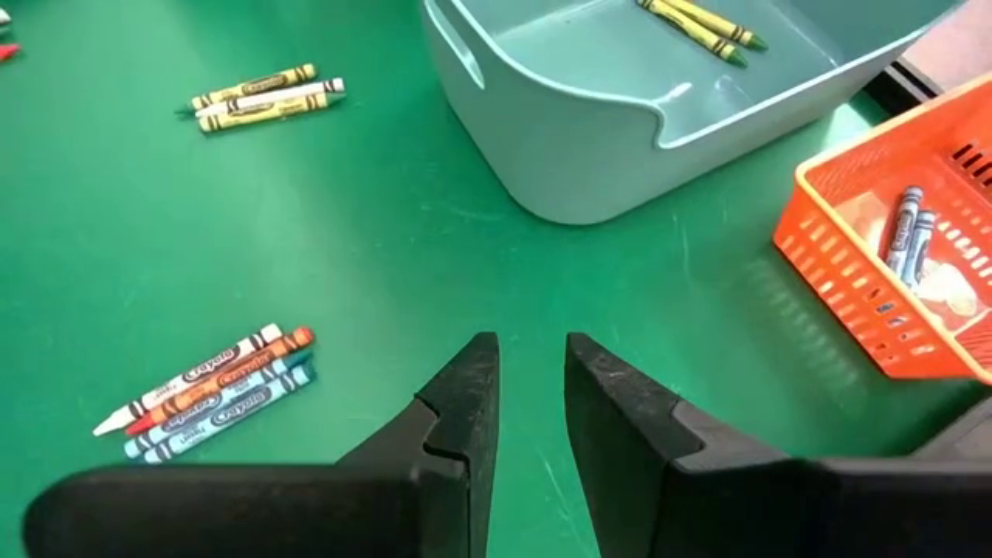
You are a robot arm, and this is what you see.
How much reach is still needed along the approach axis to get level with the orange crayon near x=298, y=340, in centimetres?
12.6 cm
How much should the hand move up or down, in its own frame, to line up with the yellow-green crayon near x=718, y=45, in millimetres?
Up 81 mm
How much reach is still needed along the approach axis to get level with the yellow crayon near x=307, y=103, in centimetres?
23.7 cm
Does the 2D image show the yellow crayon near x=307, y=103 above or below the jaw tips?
Above
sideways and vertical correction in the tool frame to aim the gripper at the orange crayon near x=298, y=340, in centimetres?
Left 10.7 cm, down 6.2 cm
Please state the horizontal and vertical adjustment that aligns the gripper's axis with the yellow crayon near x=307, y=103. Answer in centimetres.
Left 12.8 cm, up 4.6 cm
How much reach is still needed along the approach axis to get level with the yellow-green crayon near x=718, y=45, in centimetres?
26.3 cm
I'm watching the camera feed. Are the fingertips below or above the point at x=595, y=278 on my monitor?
Below
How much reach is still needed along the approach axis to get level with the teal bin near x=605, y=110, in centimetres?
8.5 cm
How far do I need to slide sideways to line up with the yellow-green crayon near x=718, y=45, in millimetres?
Right 136 mm
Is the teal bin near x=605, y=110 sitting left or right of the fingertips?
Right
